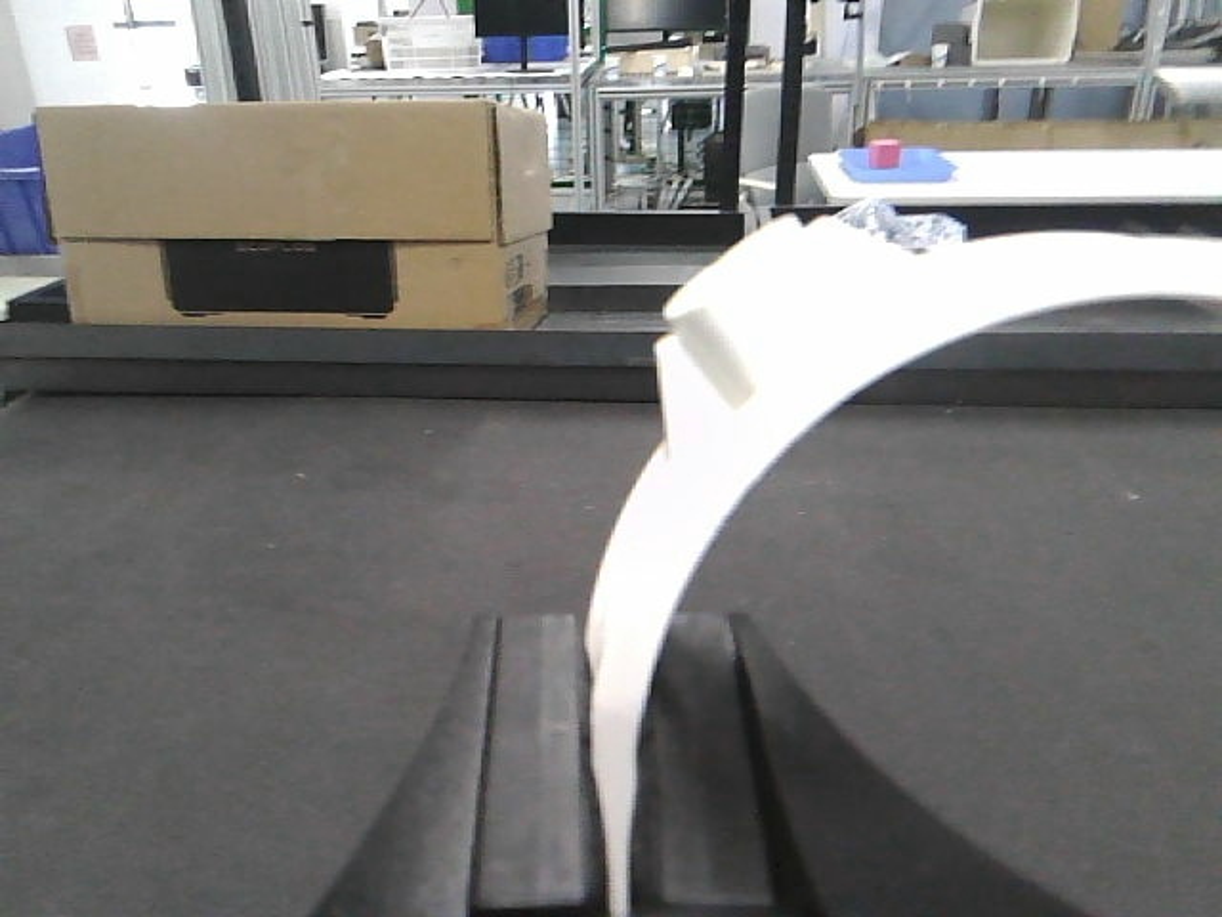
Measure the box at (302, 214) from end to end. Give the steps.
Actual span: about 51.3 cm
Endpoints: (52, 214), (550, 214)
Apparent span = 550 - 52 = 498 px
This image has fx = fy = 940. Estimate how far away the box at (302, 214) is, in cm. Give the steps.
Depth = focal length * actual span / apparent span = 940 * 51.3 / 498 = 96.8 cm
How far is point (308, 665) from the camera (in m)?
0.601
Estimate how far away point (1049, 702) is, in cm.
55.3
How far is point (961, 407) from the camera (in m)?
0.917
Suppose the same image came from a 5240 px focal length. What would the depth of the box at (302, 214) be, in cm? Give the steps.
Depth = focal length * actual span / apparent span = 5240 * 51.3 / 498 = 539.8 cm
